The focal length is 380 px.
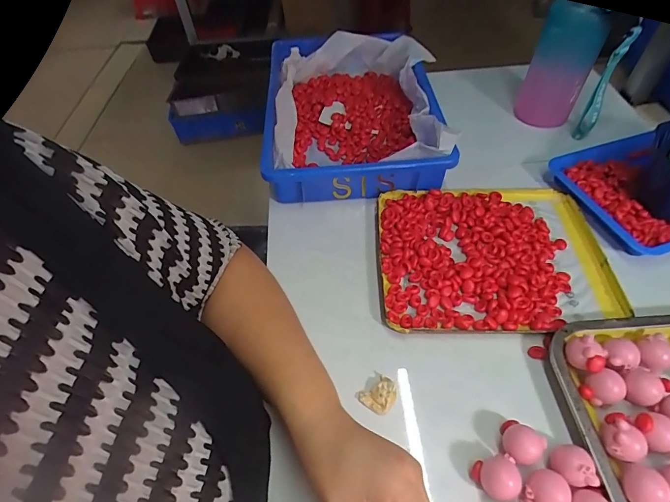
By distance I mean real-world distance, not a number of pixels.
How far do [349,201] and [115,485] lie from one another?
400mm

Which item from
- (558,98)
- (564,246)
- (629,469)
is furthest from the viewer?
(558,98)

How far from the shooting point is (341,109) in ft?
2.070

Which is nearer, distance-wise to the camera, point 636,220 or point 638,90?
point 636,220

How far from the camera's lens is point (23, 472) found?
165mm

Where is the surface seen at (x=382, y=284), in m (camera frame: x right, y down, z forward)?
(0.053, 0.038, 0.430)

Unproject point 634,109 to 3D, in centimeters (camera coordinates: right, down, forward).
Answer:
(52.3, -24.8, 67.3)

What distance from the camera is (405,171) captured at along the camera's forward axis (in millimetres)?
479

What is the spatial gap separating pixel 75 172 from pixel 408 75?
0.505 metres

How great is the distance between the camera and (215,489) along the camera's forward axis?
0.239 meters

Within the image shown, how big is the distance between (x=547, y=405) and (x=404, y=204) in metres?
0.266

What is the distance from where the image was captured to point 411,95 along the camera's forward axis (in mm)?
614

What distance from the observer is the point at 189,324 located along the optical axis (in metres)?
0.294

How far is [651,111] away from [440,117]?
45.3 cm

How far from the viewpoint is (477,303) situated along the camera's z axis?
0.409 metres

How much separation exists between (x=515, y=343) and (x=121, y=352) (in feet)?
1.132

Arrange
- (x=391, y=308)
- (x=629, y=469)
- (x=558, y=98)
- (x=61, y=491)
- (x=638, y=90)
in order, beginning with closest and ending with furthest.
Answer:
(x=61, y=491), (x=629, y=469), (x=391, y=308), (x=638, y=90), (x=558, y=98)

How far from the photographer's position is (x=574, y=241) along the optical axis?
0.473 meters

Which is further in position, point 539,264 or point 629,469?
point 539,264

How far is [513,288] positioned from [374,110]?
0.364 metres

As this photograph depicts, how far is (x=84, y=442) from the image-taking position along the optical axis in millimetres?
189

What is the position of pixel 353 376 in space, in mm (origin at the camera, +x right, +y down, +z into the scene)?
(19, 128, 394)

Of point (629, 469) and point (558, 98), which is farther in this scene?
point (558, 98)
